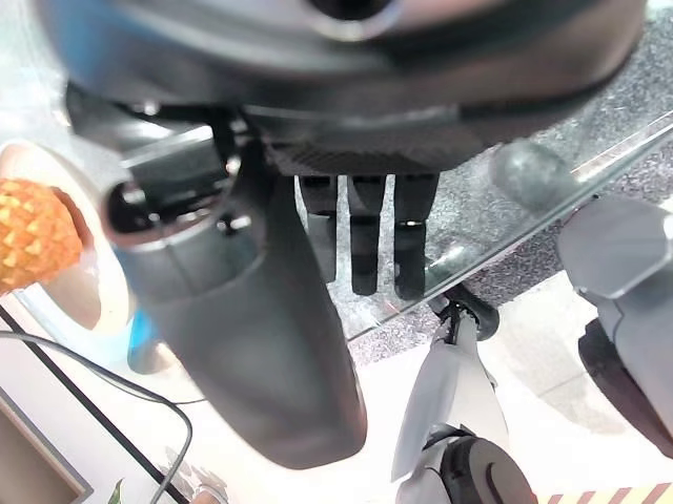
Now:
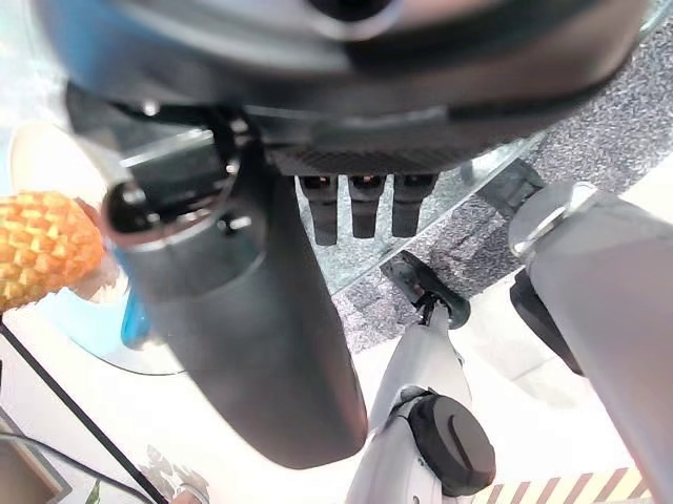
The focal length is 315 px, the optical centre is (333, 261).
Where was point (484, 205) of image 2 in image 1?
[515, 207]
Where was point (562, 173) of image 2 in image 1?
[606, 170]
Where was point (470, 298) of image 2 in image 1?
[499, 307]
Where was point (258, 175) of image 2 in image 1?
on the gripper
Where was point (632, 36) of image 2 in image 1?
on the gripper
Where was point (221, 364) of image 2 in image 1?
on the gripper
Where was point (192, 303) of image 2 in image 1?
on the gripper
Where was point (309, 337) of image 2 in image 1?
on the gripper
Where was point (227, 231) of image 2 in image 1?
on the gripper
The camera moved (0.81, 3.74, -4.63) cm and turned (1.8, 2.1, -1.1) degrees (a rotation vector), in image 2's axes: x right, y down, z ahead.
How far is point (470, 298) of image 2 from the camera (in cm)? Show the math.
In image 1: (499, 307)
Lens distortion: small
Corrected for the turn = (499, 307) rotated by (-1.8, -2.1, 1.1) degrees = (484, 319)
Disparity in y = 319 - 298 = 21 px
Pixels from centre = 319 - 261 = 58 px
Depth = (focal length * move down - pixels from centre * move ahead) / disparity = (315 * 3.74 - 58 * (-4.63)) / 21 = (1178.1 - (-268.54)) / 21 = 1446.64 / 21 = 68.9 cm
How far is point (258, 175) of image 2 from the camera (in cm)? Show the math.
In image 1: it moves with the camera, so can't triangulate
Depth ~ 5.9 cm
